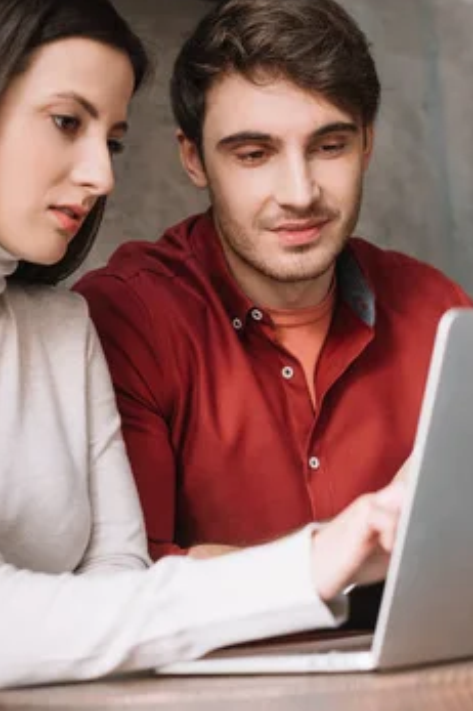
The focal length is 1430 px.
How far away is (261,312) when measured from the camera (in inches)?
76.8

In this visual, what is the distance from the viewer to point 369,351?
1997 mm

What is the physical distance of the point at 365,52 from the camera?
2055mm

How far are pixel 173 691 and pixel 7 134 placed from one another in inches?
28.3

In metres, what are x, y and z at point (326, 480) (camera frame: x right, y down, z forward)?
(0.12, 0.16, 1.85)

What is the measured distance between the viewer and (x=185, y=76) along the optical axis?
210 centimetres

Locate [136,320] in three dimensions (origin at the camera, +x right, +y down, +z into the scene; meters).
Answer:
(-0.13, -0.05, 1.87)

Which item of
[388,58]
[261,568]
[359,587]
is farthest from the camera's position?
[388,58]

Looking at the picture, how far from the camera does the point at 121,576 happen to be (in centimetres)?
107

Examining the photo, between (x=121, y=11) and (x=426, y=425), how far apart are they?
6.22 feet

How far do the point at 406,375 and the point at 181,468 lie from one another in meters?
0.36

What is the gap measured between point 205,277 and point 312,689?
116 centimetres

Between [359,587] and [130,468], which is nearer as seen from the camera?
[359,587]

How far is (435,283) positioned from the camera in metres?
2.14

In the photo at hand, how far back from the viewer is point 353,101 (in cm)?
198

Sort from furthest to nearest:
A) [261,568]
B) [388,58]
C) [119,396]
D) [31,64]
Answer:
1. [388,58]
2. [119,396]
3. [31,64]
4. [261,568]

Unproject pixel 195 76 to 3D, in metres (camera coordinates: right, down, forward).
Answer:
(-0.06, -0.41, 2.07)

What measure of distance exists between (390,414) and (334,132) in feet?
1.30

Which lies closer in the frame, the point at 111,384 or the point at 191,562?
the point at 191,562

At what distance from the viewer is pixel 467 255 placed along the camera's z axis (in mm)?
3295

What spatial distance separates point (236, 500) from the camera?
5.95 ft

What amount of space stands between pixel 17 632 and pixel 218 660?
0.16 m

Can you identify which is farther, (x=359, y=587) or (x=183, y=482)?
(x=183, y=482)
